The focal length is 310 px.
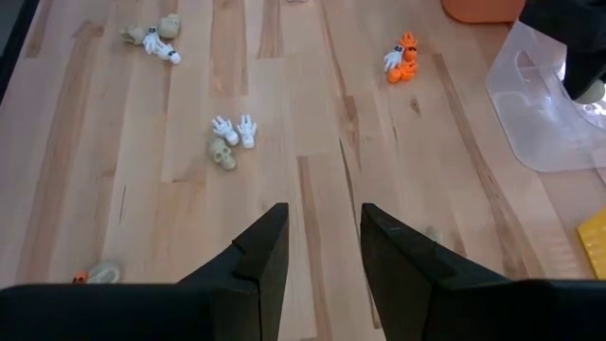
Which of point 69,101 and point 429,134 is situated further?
point 69,101

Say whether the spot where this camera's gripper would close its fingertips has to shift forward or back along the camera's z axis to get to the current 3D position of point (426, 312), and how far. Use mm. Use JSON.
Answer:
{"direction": "back", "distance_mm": 46}

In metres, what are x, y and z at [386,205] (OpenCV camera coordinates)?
(0.076, 0.032, 0.274)

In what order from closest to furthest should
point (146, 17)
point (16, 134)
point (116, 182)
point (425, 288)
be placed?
point (425, 288)
point (116, 182)
point (16, 134)
point (146, 17)

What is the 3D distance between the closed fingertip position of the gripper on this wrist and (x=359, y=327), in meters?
0.166

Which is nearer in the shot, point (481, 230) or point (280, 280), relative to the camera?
point (280, 280)

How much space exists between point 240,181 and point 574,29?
0.267 metres

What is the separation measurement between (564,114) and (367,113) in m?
0.157

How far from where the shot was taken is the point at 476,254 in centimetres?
25.4

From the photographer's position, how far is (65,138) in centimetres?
31.4

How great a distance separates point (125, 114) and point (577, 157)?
426 mm

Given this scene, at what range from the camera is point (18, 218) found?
0.280 m

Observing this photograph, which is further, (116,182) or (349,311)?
(116,182)

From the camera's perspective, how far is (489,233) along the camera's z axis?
10.27 inches

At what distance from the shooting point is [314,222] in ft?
0.887

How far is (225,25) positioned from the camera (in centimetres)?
37.7

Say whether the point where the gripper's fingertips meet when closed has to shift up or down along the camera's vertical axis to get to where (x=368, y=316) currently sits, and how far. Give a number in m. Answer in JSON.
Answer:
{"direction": "down", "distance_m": 0.096}

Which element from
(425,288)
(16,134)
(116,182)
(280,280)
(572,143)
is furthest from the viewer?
(16,134)

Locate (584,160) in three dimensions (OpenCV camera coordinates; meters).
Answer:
(0.244, -0.007, 0.262)

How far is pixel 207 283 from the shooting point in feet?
0.184

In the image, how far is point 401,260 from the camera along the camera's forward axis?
73mm

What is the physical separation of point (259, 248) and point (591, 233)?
295 mm

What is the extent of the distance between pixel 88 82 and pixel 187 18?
0.140 metres

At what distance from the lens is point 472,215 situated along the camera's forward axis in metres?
0.268

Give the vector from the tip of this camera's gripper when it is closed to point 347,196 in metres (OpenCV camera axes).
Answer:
(0.031, 0.007, 0.170)

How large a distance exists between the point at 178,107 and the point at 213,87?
43 mm

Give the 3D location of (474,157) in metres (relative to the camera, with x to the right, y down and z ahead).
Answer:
(0.165, -0.010, 0.291)
